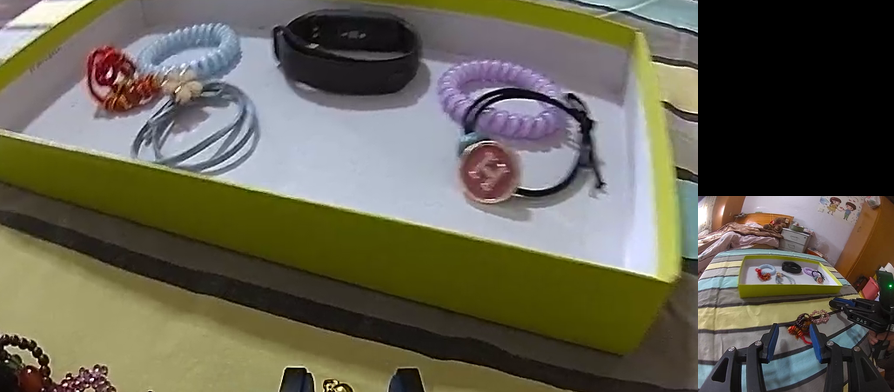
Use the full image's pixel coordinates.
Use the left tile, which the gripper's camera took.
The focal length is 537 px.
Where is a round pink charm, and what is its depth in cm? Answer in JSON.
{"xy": [487, 172], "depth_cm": 16.9}
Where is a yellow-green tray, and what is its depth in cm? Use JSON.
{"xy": [316, 224], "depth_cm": 13.8}
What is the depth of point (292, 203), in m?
0.14
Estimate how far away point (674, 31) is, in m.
0.27
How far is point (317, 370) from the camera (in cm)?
14.1
